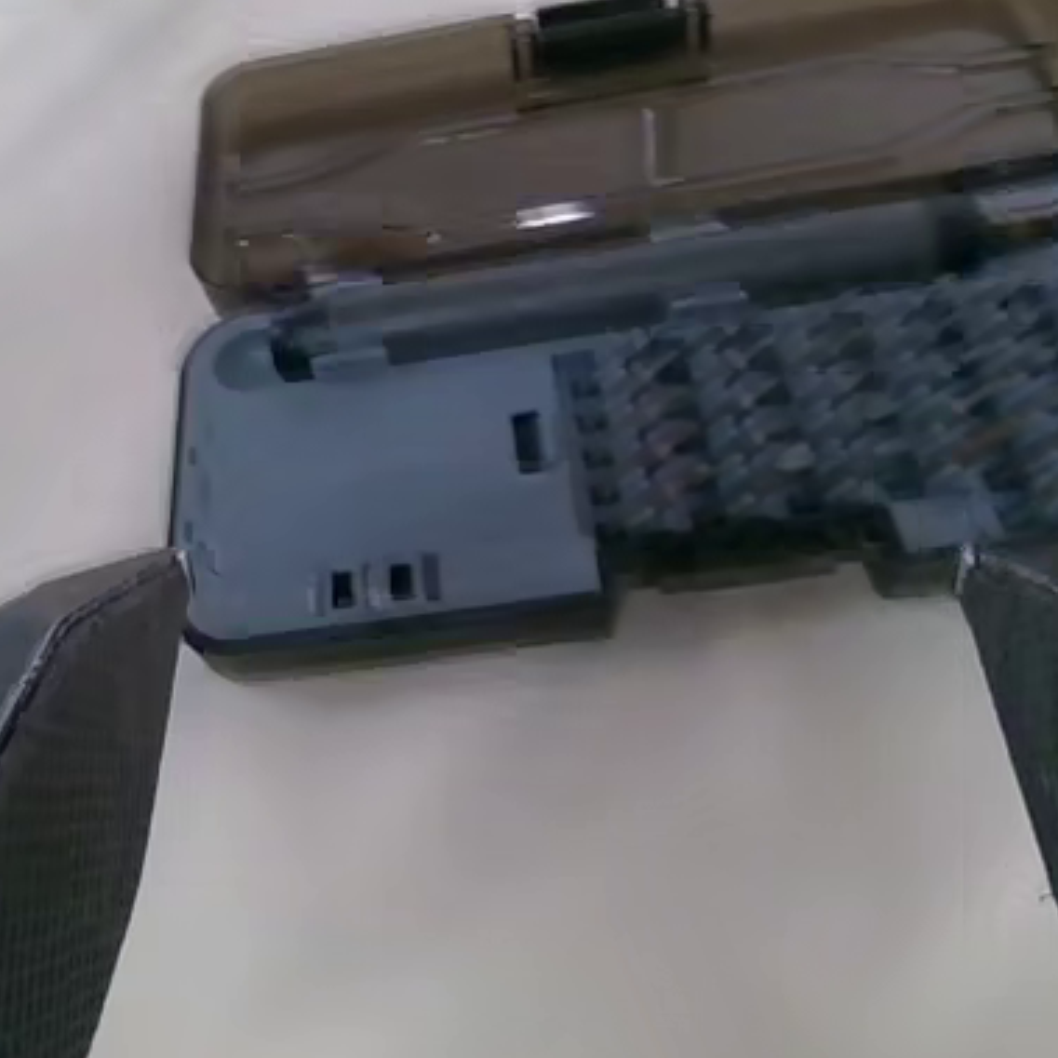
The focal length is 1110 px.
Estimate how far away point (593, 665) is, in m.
0.197
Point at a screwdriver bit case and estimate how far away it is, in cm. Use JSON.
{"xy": [771, 269], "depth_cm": 22.3}
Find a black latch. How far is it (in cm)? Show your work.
Position in the image: (623, 29)
Endpoints: (532, 45), (692, 17)
Span in pixels = sqrt((692 - 532)^2 + (45 - 17)^2) = 162 px
True span ≈ 4.1 cm
Depth = focal length * true span / span in pixels = 1110 * 4.1 / 162 = 28.1 cm
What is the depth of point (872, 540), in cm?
19.1
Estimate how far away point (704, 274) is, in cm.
22.4
